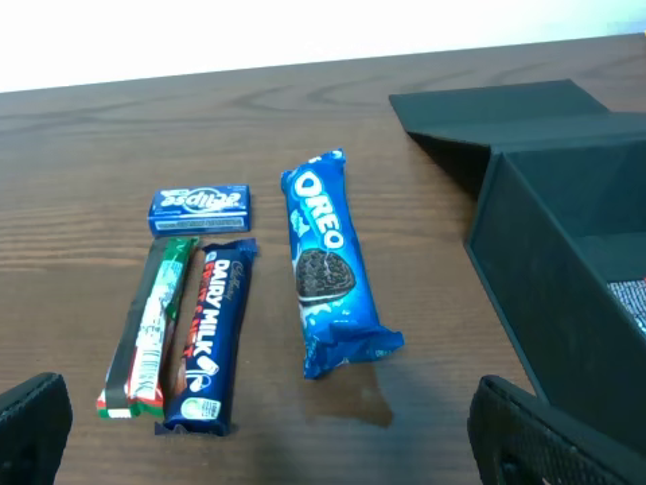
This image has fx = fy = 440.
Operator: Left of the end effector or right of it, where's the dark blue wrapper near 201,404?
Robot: left
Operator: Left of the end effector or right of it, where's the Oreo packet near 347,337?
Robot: right
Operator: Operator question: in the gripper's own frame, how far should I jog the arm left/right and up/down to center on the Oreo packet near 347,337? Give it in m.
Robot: 0.043 m right, then 0.073 m down
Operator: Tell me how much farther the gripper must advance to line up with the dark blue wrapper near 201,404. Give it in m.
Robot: about 0.095 m
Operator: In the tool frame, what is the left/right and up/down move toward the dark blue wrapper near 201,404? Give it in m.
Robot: 0.033 m left, then 0.102 m down
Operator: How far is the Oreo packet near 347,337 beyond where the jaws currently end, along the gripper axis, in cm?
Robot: about 11.4 cm
